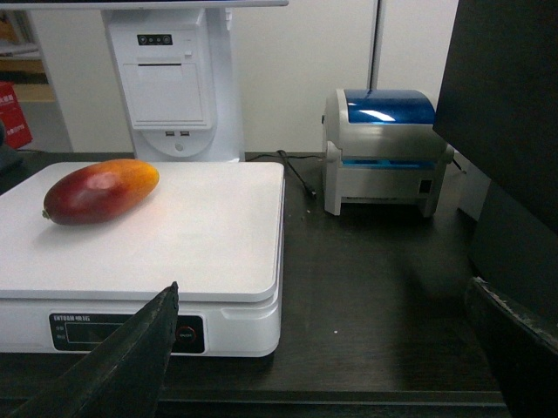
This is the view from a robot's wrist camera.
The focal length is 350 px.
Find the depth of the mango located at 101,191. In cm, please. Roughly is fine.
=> 35 cm
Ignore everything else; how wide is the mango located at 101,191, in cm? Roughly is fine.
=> 6 cm
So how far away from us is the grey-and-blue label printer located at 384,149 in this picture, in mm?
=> 515 mm
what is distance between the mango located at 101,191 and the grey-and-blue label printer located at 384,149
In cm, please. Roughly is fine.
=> 38 cm
